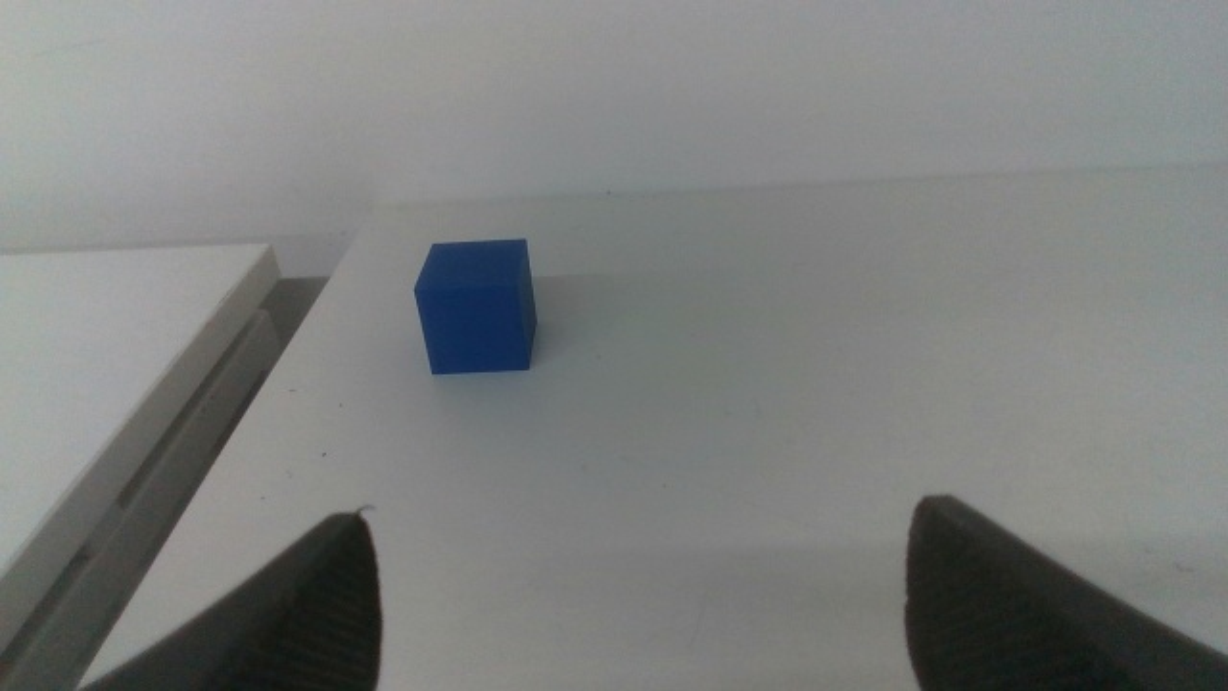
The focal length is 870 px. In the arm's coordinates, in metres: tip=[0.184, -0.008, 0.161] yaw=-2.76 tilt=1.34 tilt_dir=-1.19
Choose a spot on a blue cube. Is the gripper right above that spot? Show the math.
Blue cube: pixel (476, 306)
Going straight down, the gripper lands: below the image
Error right in the image: about -0.069 m
Error up in the image: about 0.270 m
Image right, in the arm's axes = (cos(yaw), sin(yaw)) = (cos(-2.76), sin(-2.76)) = (-0.928, -0.372)
Image up, in the arm's axes = (-sin(yaw), cos(yaw)) = (0.372, -0.928)
Move = error right * image right + error up * image up = -0.069 * (-0.928, -0.372) + 0.270 * (0.372, -0.928) = (0.164, -0.225) m
Goal = tip + move = (0.184, -0.008) + (0.164, -0.225) = (0.348, -0.233) m
Length of the move = sqrt(0.164^2 + (-0.225)^2) = 0.278 m
Lined up (within 0.02 m)? 0.278 >= 0.02, so no
